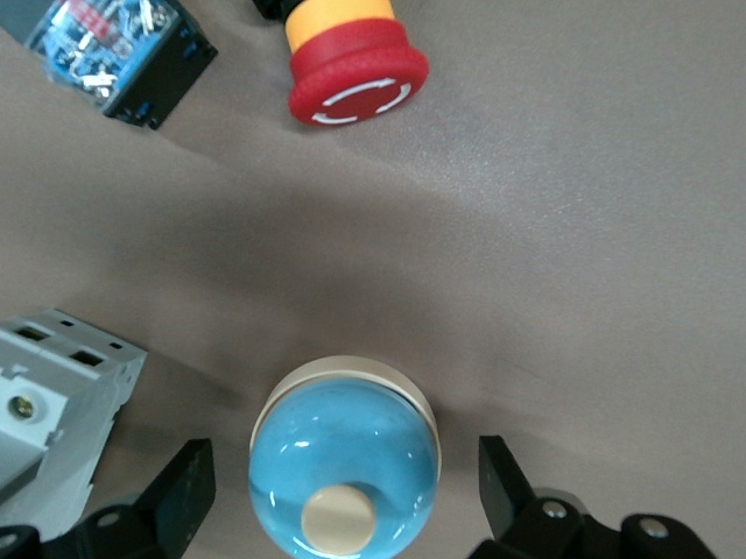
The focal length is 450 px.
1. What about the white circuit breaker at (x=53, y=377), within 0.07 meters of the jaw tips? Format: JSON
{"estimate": false}
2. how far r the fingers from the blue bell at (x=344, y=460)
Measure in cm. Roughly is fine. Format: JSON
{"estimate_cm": 4}
